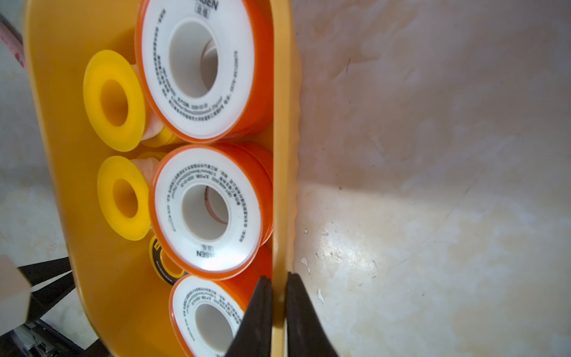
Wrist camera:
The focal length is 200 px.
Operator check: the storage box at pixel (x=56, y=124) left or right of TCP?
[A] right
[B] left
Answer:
B
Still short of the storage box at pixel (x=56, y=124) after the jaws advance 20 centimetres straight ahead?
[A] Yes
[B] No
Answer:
B
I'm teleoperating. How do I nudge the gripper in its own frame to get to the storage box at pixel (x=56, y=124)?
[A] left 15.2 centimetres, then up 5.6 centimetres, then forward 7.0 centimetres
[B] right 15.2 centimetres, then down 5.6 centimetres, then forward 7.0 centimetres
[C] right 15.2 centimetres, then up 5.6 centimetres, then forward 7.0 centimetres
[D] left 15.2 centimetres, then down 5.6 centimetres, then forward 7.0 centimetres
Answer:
A
